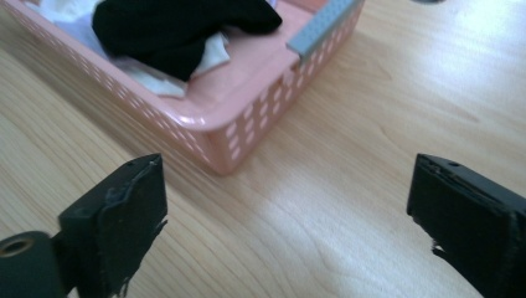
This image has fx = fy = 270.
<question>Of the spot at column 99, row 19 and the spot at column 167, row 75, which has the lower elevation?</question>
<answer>The spot at column 167, row 75.</answer>
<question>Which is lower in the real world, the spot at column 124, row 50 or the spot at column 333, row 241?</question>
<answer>The spot at column 333, row 241.</answer>
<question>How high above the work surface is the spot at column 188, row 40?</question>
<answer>24 millimetres.</answer>
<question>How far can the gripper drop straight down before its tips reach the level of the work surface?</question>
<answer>79 millimetres.</answer>
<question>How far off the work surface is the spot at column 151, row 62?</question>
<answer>20 millimetres.</answer>
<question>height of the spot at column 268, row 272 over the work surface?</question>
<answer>0 millimetres.</answer>
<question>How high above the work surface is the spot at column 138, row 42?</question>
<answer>26 millimetres.</answer>
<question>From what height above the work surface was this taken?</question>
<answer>183 millimetres.</answer>
